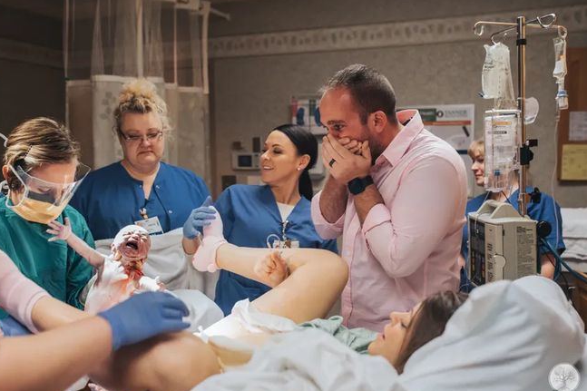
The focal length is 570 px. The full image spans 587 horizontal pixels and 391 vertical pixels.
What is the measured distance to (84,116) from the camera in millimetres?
3149

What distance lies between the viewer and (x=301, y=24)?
4.39 m

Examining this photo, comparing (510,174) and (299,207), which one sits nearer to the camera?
(510,174)

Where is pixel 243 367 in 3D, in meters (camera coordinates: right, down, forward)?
(-0.08, 0.29, 0.96)

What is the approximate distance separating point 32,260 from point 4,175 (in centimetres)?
25

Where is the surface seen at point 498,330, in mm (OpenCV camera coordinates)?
(373, 246, 1052)

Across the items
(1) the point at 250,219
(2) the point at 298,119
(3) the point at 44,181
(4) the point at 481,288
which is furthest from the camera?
(2) the point at 298,119

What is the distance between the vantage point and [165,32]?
3521 millimetres

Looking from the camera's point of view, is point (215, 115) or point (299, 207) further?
point (215, 115)

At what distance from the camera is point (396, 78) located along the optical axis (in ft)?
13.7

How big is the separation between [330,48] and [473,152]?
1592mm

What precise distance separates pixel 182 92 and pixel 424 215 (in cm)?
256

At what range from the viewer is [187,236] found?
1.88 meters

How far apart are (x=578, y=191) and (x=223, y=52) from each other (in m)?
2.80

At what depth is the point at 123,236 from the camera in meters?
1.43

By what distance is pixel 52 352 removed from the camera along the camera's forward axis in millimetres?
781

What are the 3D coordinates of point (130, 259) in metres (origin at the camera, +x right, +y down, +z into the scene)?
(-0.41, 0.16, 1.42)

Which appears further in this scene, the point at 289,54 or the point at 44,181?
the point at 289,54

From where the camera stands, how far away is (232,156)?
461 centimetres

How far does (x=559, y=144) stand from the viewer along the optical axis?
12.8ft

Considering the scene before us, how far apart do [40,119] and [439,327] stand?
1294 mm

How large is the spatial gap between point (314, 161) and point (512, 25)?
1053mm

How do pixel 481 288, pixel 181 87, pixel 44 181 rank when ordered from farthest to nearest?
1. pixel 181 87
2. pixel 44 181
3. pixel 481 288
